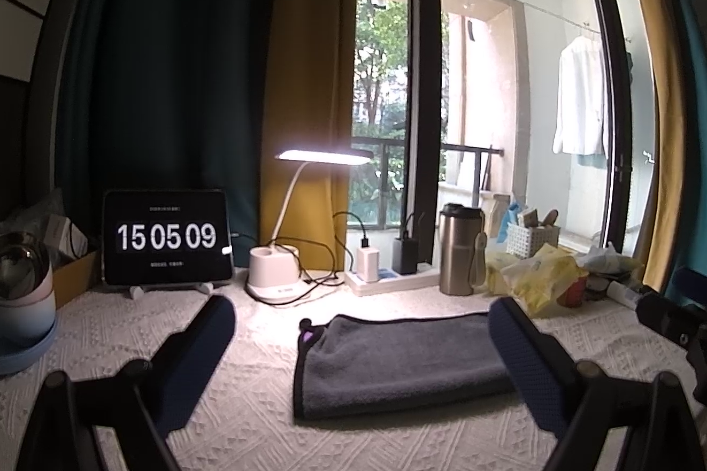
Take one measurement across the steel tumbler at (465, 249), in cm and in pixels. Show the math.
True size ≈ 8.0 cm
Endpoints: (440, 249), (483, 250)
Apparent size = sqrt((483 - 440)^2 + (250 - 249)^2) = 43 px
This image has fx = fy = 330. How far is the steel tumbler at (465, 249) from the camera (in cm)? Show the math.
Distance from the camera = focal length * true size / apparent size = 330 * 8.0 / 43 = 61.4 cm
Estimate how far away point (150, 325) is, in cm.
38.0
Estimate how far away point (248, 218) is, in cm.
63.5
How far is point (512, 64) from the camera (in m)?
2.237
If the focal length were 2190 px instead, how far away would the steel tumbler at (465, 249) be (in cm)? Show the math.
Distance from the camera = focal length * true size / apparent size = 2190 * 8.0 / 43 = 407.4 cm
